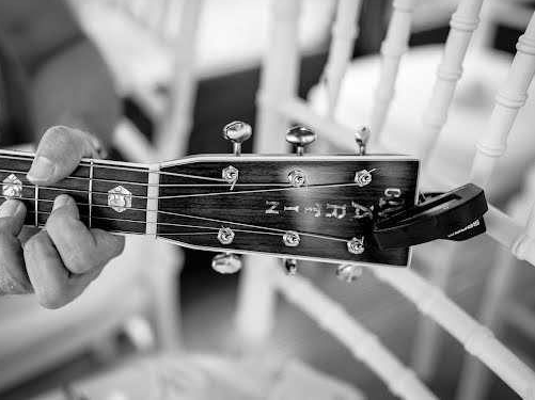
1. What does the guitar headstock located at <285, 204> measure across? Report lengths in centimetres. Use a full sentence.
The span of the guitar headstock located at <285, 204> from edge to edge is 7.9 centimetres.
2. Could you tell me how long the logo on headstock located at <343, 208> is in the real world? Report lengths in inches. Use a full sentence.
The overall length of the logo on headstock located at <343, 208> works out to 3.3 inches.
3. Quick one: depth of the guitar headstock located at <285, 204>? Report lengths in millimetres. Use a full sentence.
The estimated depth of the guitar headstock located at <285, 204> from the camera is 584 millimetres.
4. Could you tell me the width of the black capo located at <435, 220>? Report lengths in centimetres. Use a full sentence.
The breadth of the black capo located at <435, 220> is about 2.5 centimetres.
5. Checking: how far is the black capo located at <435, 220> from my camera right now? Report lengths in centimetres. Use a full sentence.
From where the picture was taken, the black capo located at <435, 220> is about 53.7 centimetres away.
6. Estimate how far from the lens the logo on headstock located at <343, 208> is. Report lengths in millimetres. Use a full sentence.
From the viewpoint of this photo, the logo on headstock located at <343, 208> is 577 millimetres away.
